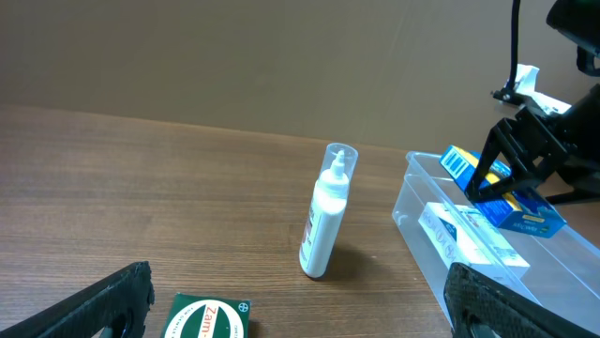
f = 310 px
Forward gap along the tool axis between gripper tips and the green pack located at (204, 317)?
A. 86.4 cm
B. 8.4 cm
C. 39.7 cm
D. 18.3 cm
B
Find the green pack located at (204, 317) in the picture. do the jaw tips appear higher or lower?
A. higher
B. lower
A
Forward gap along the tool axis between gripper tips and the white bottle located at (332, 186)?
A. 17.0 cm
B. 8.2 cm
A
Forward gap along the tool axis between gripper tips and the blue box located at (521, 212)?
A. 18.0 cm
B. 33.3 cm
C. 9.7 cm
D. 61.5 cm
A
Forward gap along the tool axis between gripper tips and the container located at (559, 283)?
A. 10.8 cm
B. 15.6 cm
B
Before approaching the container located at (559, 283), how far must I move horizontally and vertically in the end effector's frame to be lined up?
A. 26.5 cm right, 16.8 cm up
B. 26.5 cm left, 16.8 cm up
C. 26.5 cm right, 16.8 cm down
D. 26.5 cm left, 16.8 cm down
C
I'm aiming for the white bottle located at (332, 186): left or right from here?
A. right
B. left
A
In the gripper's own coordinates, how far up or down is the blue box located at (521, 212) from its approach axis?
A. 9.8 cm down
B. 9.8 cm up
A
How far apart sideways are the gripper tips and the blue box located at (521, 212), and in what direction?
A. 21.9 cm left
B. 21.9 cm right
B
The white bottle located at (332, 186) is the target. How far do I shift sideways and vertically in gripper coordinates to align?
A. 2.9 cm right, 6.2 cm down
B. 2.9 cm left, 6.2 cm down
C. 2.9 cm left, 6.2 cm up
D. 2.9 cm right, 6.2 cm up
A
